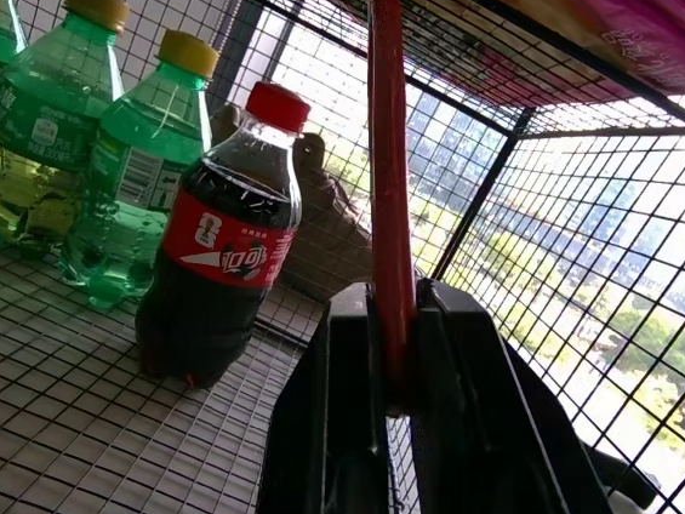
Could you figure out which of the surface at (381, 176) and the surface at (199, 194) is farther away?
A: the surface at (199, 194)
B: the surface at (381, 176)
A

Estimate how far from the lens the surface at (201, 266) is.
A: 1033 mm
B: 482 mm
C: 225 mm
C

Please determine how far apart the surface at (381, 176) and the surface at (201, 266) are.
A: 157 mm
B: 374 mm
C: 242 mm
A

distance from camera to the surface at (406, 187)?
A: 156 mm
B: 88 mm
B

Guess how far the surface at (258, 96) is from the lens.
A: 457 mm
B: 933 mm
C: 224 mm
C

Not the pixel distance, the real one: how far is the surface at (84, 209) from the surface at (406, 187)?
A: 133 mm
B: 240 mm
B

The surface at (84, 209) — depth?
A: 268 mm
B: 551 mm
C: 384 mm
A

